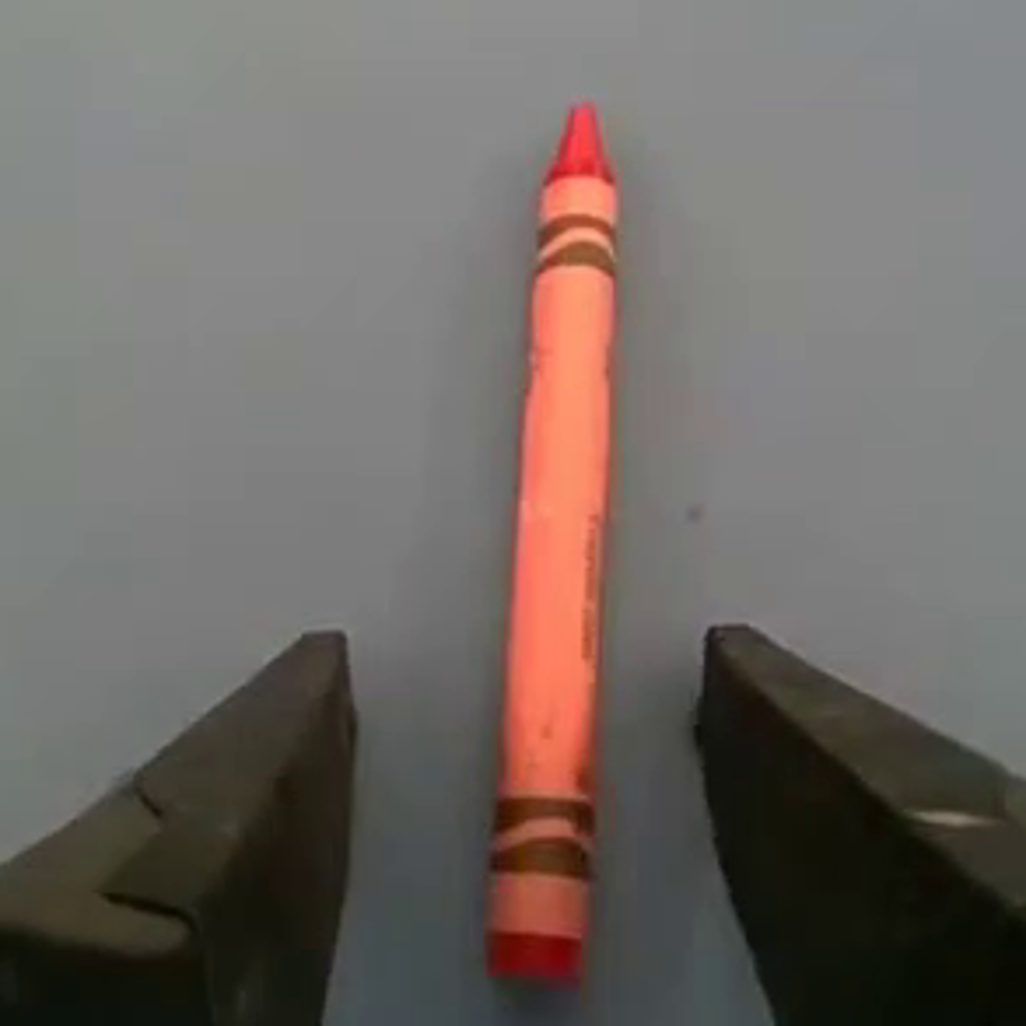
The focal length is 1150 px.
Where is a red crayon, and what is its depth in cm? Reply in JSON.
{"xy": [541, 828], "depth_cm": 9.3}
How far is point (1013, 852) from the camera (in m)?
0.065
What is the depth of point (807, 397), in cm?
11.2
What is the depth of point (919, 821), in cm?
6.9
